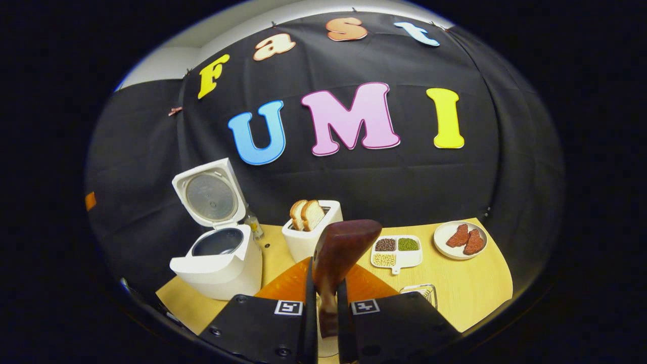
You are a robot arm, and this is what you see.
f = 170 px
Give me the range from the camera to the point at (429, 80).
Maybe 42.5cm.

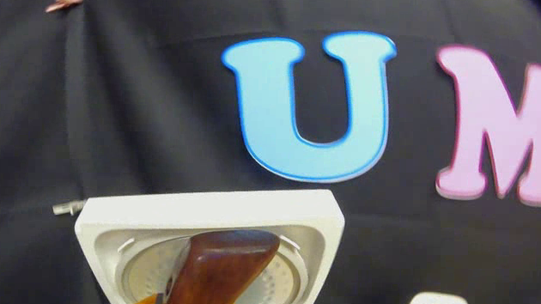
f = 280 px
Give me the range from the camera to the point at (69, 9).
Maybe 54.6cm.

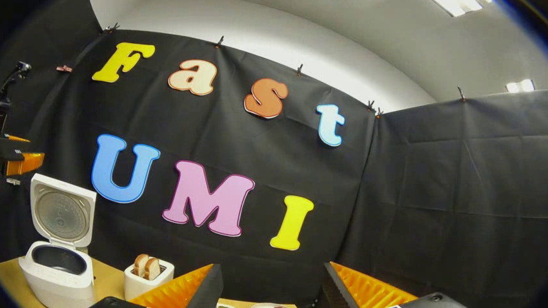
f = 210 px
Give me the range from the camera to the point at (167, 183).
Maybe 81.6cm.

